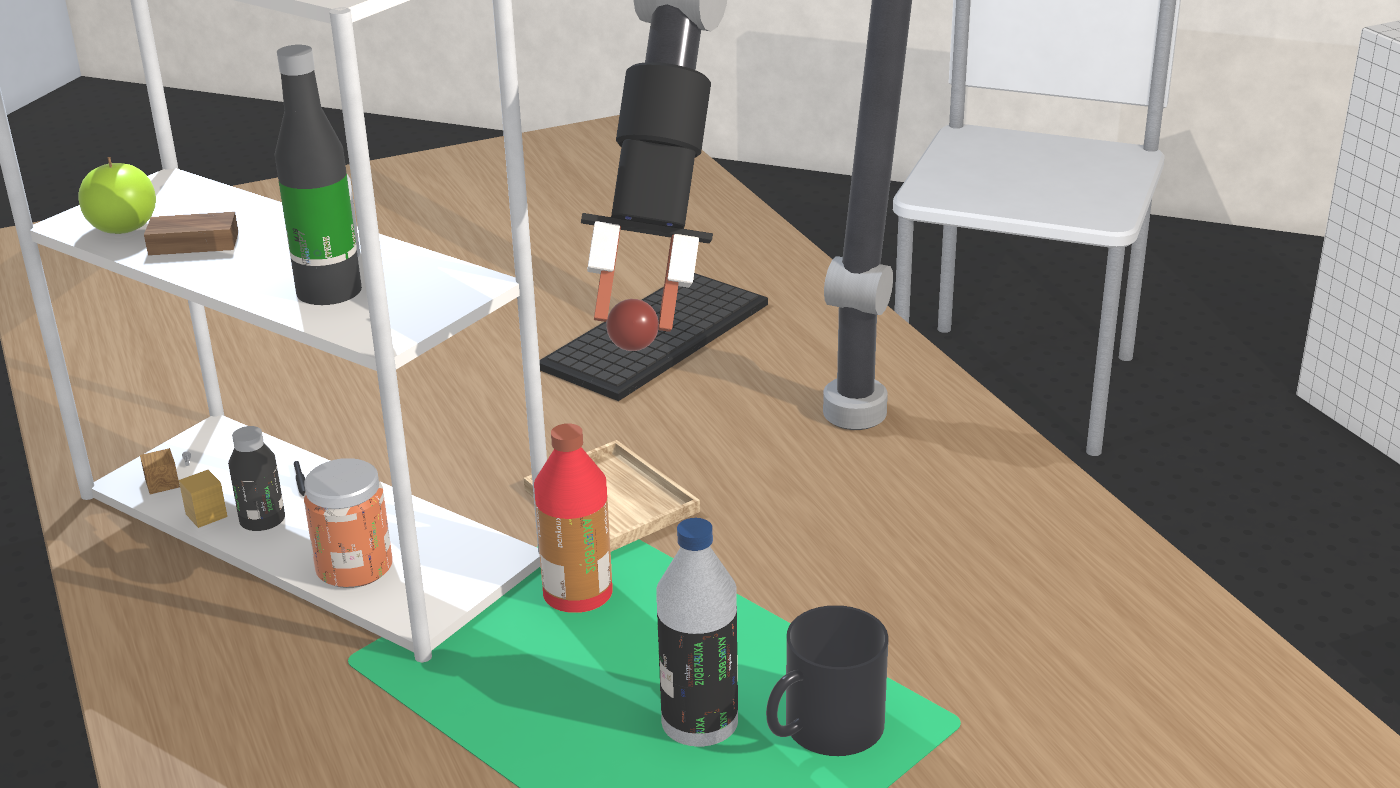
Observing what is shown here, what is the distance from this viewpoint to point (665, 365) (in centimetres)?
211.2

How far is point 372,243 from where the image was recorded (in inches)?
56.16

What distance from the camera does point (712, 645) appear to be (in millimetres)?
1486

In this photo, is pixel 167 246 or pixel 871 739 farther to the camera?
pixel 167 246

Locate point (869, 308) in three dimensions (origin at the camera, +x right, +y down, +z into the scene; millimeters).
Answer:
(186, -94, 1913)

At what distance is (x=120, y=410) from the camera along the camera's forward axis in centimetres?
206.5

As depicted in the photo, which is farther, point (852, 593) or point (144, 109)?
point (144, 109)

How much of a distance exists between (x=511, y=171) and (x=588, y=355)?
23.31 inches

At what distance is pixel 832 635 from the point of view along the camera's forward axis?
5.140ft

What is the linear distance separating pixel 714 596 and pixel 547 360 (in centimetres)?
71.2

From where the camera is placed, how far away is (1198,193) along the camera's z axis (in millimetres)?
4097

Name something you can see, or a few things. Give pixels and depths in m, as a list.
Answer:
- keyboard (636,369): 2.090 m
- mug (828,693): 1.492 m

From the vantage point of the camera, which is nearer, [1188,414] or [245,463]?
[245,463]

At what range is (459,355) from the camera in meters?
2.163

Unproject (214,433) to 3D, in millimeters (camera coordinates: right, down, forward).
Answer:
(-555, 45, 1989)

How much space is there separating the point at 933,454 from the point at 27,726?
154.0cm

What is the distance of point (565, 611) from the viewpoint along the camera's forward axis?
1.711m

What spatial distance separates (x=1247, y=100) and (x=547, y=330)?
7.637 ft
